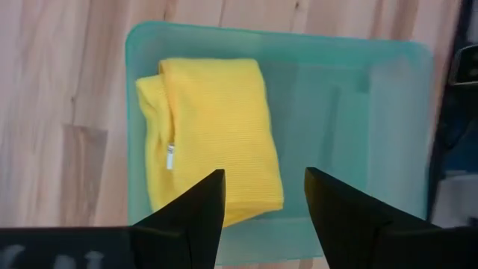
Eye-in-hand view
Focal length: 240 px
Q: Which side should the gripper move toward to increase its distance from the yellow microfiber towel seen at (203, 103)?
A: Right.
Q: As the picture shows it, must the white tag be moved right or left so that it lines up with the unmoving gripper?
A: Right.
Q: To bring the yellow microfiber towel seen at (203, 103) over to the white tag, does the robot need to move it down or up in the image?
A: Down.
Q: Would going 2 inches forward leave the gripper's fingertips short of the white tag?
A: Yes.
